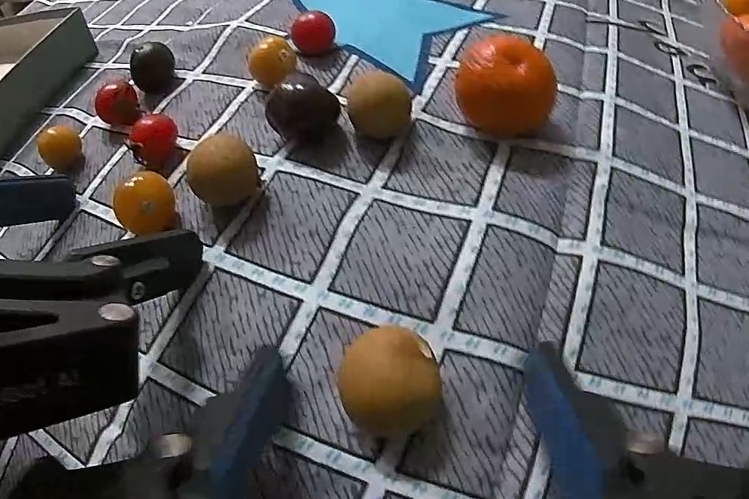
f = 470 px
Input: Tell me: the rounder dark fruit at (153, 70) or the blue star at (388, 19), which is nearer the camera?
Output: The rounder dark fruit.
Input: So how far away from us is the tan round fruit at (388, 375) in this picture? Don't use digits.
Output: Ten centimetres.
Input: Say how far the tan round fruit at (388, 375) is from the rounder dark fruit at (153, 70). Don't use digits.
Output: Nineteen centimetres.
